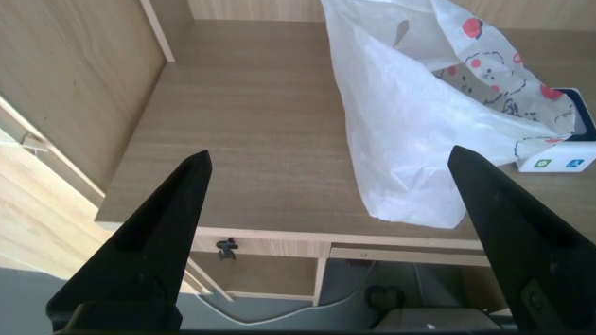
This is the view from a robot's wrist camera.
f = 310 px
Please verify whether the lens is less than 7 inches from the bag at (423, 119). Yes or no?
no
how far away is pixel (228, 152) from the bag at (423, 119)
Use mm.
approximately 287 millimetres
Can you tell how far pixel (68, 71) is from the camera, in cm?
approximately 38.6 centimetres
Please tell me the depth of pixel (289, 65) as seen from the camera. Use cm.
approximately 58.9 centimetres
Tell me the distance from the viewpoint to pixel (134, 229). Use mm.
approximately 83 millimetres
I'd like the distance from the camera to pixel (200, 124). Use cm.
approximately 50.4 centimetres
